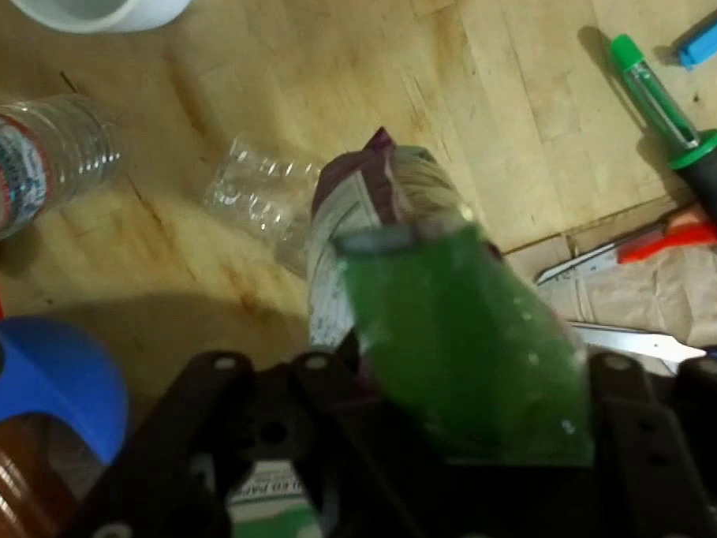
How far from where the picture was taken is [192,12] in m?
0.352

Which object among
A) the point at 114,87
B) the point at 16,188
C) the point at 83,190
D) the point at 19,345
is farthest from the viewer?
the point at 114,87

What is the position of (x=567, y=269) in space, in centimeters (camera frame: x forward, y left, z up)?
(39.7, -14.0, 0.0)

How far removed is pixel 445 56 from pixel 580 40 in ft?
0.255

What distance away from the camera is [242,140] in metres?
0.378

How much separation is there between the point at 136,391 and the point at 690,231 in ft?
1.362

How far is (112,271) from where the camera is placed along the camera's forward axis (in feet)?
1.377

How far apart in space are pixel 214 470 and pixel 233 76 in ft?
1.017

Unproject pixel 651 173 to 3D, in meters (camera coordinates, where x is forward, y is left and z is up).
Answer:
(0.372, -0.182, 0.060)

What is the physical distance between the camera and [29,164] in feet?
0.893

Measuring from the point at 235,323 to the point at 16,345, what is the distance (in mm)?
201

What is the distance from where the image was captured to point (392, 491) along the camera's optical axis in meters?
0.080

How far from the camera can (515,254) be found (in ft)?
1.298

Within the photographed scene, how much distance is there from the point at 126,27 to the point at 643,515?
0.297 m

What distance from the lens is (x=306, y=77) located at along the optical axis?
0.362 m

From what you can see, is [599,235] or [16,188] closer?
[16,188]

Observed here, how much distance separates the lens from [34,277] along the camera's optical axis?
42.5 centimetres

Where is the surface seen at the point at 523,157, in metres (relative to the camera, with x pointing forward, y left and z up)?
(0.374, -0.104, 0.071)

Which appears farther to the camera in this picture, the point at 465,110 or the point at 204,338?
the point at 204,338

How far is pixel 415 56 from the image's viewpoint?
355 mm

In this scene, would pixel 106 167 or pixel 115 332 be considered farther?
pixel 115 332

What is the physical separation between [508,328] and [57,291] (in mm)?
410

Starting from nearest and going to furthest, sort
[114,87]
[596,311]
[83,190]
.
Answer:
[83,190], [114,87], [596,311]
